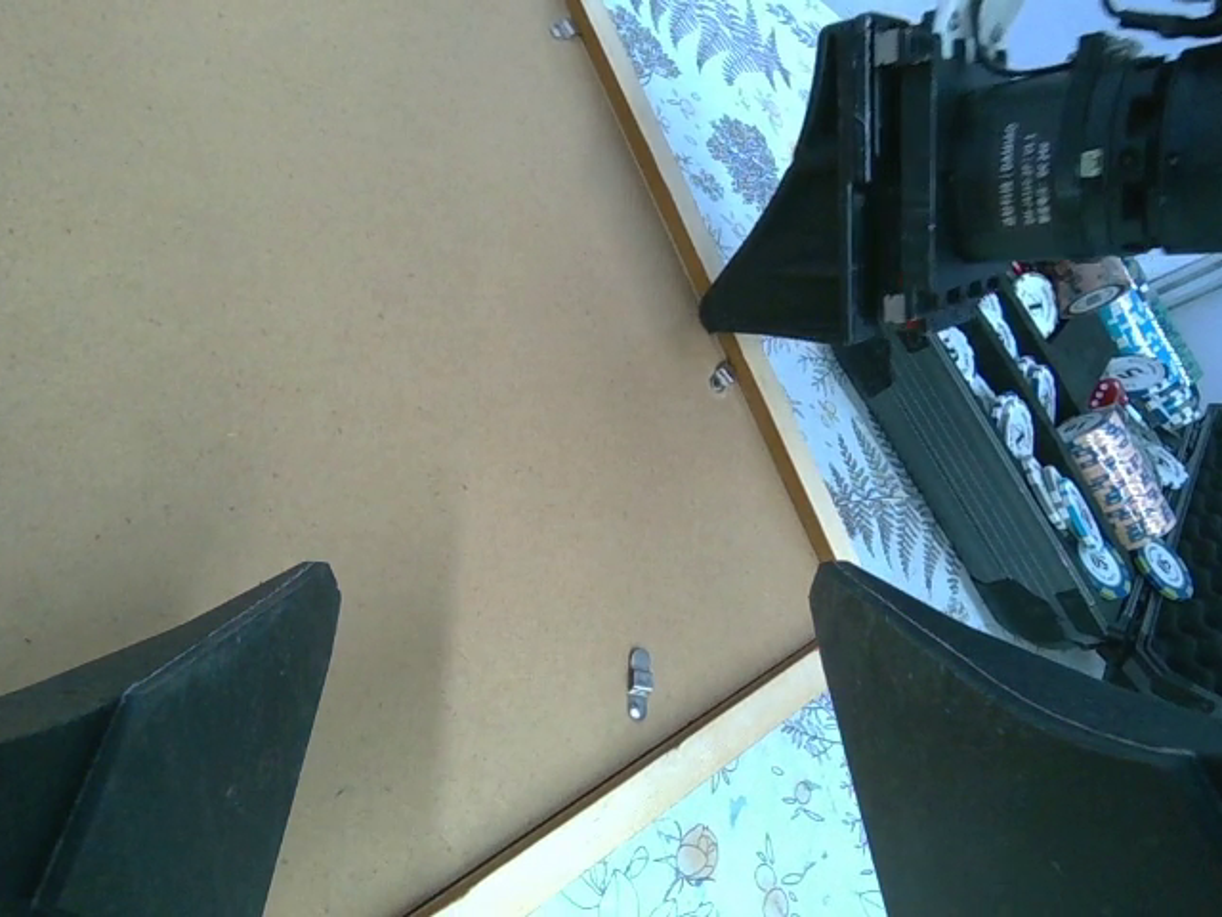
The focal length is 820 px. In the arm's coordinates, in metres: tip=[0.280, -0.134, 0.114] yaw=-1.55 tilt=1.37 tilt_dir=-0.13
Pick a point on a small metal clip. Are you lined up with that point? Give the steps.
Small metal clip: pixel (638, 686)
Where the gripper would land, going straight down: (362, 667)
Gap right in the picture ≈ 0.095 m
Gap up in the picture ≈ 0.005 m, ignoring height (the point only appears below the landing spot because of the viewpoint)
Picture right, in the arm's axes = (cos(yaw), sin(yaw)) = (cos(-1.55), sin(-1.55)) = (0.021, -1.000)
Picture up, in the arm's axes = (-sin(yaw), cos(yaw)) = (1.000, 0.021)
Move = gap right * picture right + gap up * picture up = 0.095 * (0.021, -1.000) + 0.005 * (1.000, 0.021) = (0.007, -0.095) m
Target = tip + move = (0.280, -0.134) + (0.007, -0.095) = (0.287, -0.229) m
Length of the move = sqrt(0.007^2 + (-0.095)^2) = 0.095 m
Lined up (within 0.02 m)? 0.095 >= 0.02, so no
